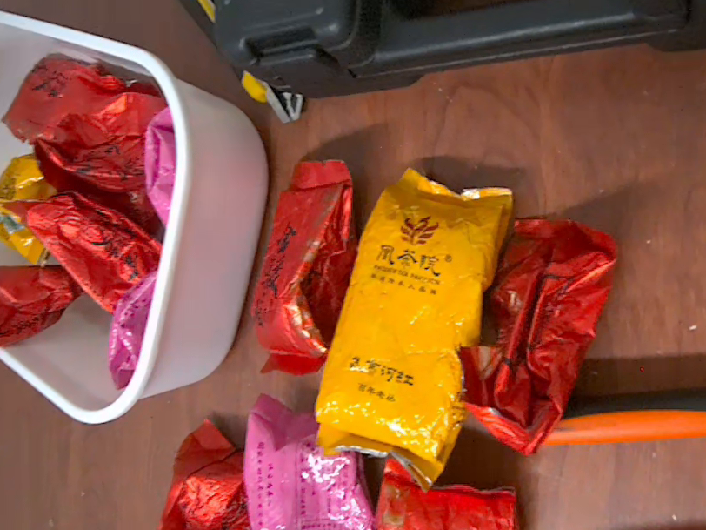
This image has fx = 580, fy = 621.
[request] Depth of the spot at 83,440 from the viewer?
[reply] Approximately 40.9 centimetres.
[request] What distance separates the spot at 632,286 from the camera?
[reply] Approximately 20.0 centimetres.
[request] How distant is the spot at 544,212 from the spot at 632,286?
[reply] Approximately 4.2 centimetres.
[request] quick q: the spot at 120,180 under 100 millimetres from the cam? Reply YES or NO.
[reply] NO.
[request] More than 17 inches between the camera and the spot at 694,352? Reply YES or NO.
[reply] NO.
